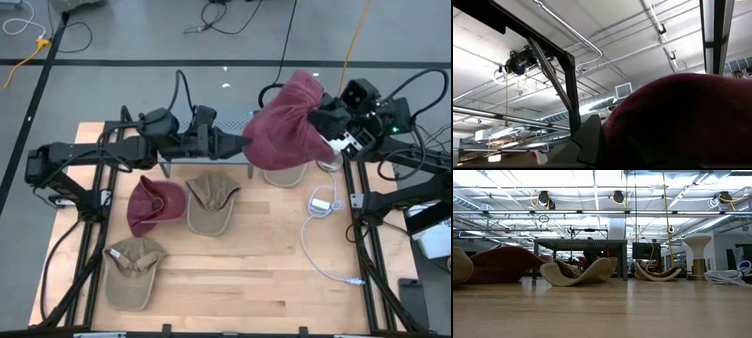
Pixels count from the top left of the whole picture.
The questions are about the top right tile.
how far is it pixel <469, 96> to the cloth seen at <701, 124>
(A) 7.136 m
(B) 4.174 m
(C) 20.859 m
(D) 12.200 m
B
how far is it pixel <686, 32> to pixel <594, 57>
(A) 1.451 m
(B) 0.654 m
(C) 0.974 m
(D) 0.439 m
A
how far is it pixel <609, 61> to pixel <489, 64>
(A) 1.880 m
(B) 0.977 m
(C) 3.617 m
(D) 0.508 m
A
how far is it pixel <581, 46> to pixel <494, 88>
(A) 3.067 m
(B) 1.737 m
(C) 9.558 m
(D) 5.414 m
B
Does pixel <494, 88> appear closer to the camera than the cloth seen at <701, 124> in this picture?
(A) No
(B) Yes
A
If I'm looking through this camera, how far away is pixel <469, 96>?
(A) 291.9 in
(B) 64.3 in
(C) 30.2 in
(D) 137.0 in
D
